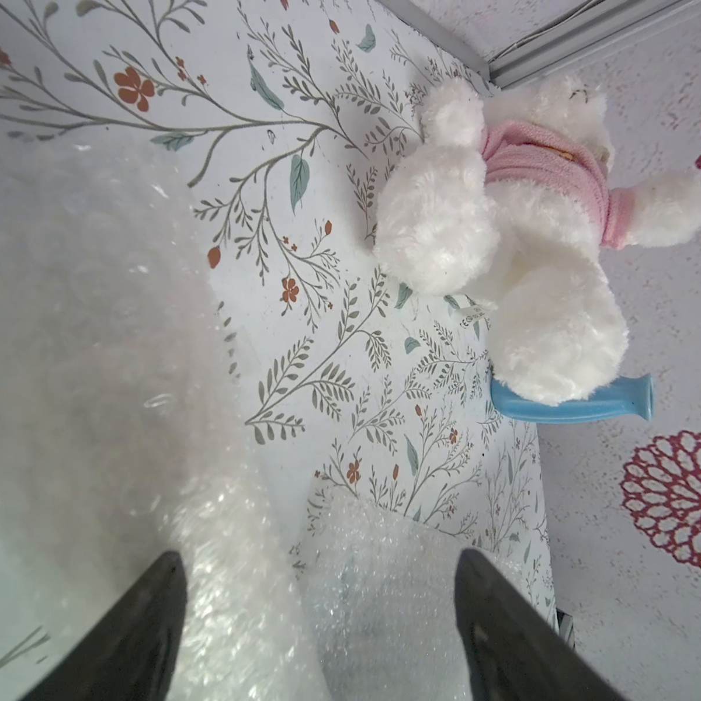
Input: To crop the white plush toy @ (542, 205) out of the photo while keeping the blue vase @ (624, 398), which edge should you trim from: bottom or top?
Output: top
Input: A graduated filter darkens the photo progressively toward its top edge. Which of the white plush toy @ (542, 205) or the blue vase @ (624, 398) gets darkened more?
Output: the white plush toy
